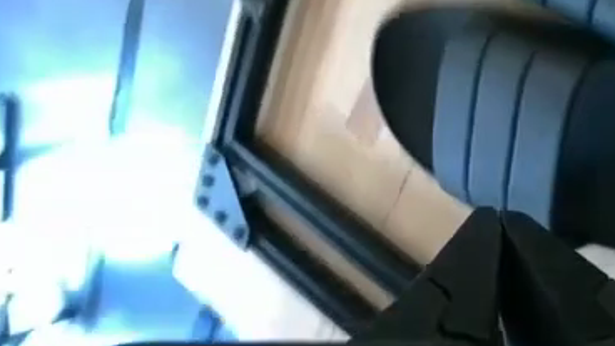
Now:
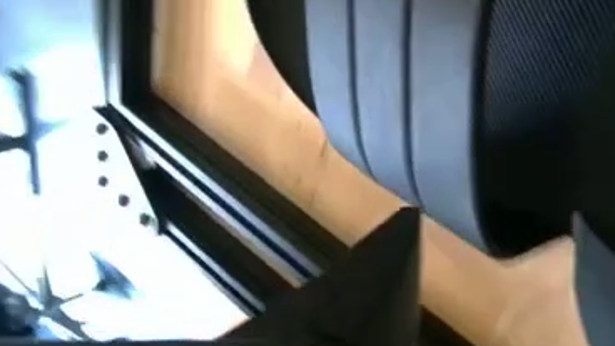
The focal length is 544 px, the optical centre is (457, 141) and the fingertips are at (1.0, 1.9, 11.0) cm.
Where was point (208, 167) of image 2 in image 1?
[305, 194]
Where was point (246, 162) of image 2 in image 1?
[332, 191]
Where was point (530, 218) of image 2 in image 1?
[577, 226]
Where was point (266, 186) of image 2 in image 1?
[347, 209]
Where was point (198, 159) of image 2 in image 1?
[296, 187]
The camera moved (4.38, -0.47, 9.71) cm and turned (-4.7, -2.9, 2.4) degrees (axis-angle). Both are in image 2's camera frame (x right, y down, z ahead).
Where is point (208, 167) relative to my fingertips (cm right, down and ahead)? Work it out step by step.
Same point in image 1: (305, 194)
Lens distortion: small
Corrected for the turn = (305, 194) rotated by (4.7, 2.9, -2.4) degrees = (336, 154)
Shift in x = 336 − 208 = 128 px
Pixels from centre = 336 − 457 = -121 px
Depth = (focal length × move right − pixels from centre × move ahead) / shift = (544 × 4.38 − (-121) × 9.71) / 128 = (2382.72 − (-1174.91)) / 128 = 3557.63 / 128 = 27.8 cm
Right of the camera = (x − centre x) × depth / focal length = (208 − 457) × 27.8 / 544 = -12.7 cm
Down from the camera = (y − centre y) × depth / focal length = (167 − 141) × 27.8 / 544 = 1.3 cm
From the fingertips = (right, down, depth) − fingertips = (-12.7, 1.3, 27.8) − (1.0, 1.9, 11.0) = (-13.7, -0.6, 16.8) cm
Between the fingers? no
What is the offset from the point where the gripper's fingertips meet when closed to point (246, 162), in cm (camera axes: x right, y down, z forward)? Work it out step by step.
Same point in image 1: (332, 191)
Lens distortion: small
Corrected for the turn = (332, 191) rotated by (4.7, 2.9, -2.4) degrees = (362, 150)
Shift in x = 362 − 246 = 116 px
Pixels from centre = 362 − 457 = -95 px
Depth = (focal length × move right − pixels from centre × move ahead) / shift = (544 × 4.38 − (-95) × 9.71) / 116 = (2382.72 − (-922.45)) / 116 = 3305.17 / 116 = 28.5 cm
Right of the camera = (x − centre x) × depth / focal length = (246 − 457) × 28.5 / 544 = -11.1 cm
Down from the camera = (y − centre y) × depth / focal length = (162 − 141) × 28.5 / 544 = 1.1 cm
From the fingertips = (right, down, depth) − fingertips = (-11.1, 1.1, 28.5) − (1.0, 1.9, 11.0) = (-12.1, -0.8, 17.5) cm
Between the fingers? no
